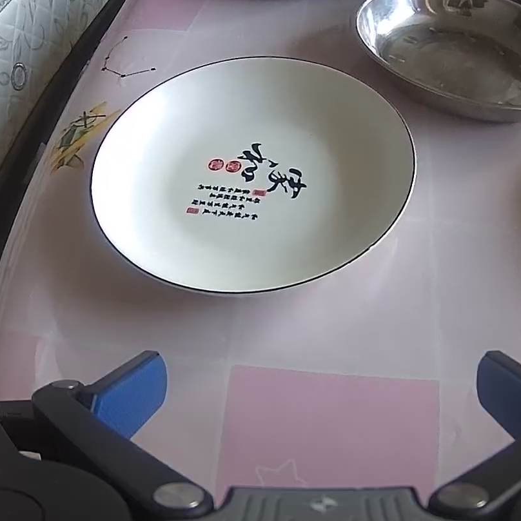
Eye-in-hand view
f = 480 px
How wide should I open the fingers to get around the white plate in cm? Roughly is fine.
18 centimeters
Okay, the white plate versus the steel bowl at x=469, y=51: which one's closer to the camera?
the white plate
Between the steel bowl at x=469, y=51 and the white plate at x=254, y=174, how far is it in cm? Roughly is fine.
23 centimeters
